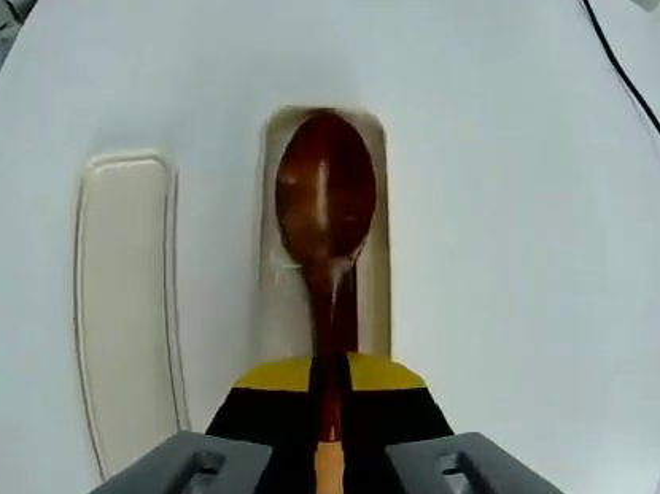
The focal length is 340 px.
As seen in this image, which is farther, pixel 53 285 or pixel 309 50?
pixel 309 50

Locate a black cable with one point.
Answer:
(656, 121)

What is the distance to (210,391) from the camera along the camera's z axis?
0.13 m

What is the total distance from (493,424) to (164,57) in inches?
10.60

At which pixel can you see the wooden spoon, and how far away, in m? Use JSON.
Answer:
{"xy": [326, 224], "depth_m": 0.125}

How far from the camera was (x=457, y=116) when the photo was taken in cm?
16.7

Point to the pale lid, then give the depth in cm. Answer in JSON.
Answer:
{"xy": [126, 312], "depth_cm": 13.1}

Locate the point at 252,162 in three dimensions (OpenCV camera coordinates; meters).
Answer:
(-0.036, -0.039, 0.150)

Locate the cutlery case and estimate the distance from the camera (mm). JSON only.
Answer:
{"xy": [374, 251], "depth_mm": 148}

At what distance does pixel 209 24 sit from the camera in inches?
6.36

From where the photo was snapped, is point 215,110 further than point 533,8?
No

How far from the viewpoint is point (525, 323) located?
151 millimetres

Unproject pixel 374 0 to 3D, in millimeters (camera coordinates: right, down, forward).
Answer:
(31, -162, 178)

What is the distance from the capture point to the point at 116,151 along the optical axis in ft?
0.47

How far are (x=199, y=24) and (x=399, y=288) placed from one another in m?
0.19

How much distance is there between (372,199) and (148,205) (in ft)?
0.34

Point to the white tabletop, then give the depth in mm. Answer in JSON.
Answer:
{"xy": [512, 153], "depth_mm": 168}

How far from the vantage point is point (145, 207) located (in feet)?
0.46

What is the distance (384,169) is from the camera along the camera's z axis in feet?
0.51

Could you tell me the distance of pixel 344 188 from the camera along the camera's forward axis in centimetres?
12.7

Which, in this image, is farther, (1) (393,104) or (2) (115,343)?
(1) (393,104)

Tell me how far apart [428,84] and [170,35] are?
15.8 centimetres
